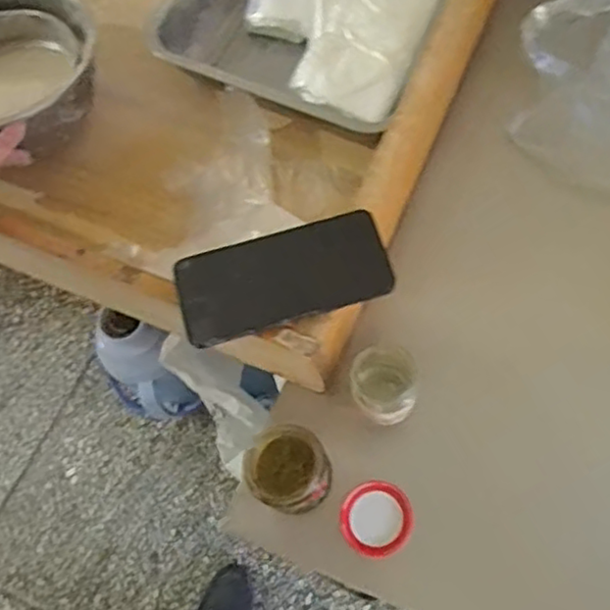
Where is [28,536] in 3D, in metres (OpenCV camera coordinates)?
(-0.515, 0.443, 1.354)

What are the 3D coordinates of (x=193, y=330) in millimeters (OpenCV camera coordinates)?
(-79, 19, 511)

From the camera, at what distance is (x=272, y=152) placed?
710 mm

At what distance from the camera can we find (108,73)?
780 millimetres

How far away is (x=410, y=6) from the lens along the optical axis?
69.6 centimetres

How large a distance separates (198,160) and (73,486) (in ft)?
3.013

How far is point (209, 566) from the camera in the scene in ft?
4.320

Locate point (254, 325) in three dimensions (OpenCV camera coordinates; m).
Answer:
(-0.035, 0.015, 0.519)

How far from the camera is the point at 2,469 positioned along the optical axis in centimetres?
140.9

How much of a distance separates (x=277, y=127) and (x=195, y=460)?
34.22 inches

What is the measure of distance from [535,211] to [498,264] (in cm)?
7.5

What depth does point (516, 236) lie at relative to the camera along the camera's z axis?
74.7 cm

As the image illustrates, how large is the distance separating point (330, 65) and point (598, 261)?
0.367m

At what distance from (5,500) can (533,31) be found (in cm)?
127.5

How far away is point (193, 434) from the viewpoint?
140.8 centimetres

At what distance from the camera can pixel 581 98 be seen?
697mm

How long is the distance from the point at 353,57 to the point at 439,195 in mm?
190

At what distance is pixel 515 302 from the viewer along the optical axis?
2.459ft
